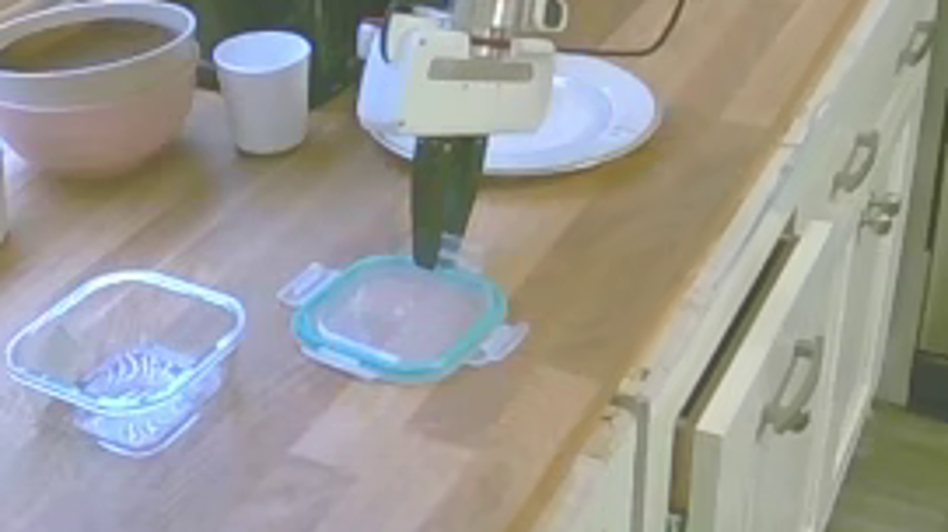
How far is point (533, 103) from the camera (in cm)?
103.9
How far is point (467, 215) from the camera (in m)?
1.010
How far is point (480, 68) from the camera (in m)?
0.981
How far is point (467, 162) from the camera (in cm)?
100.6
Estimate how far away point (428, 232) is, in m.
0.985
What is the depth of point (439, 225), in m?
0.984
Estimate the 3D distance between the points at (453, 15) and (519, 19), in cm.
4.8
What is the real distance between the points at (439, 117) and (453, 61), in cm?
4.0
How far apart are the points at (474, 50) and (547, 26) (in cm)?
7.5
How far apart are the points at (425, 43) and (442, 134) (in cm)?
7.9
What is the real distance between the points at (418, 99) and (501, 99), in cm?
10.3
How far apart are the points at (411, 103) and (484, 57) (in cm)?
9.0
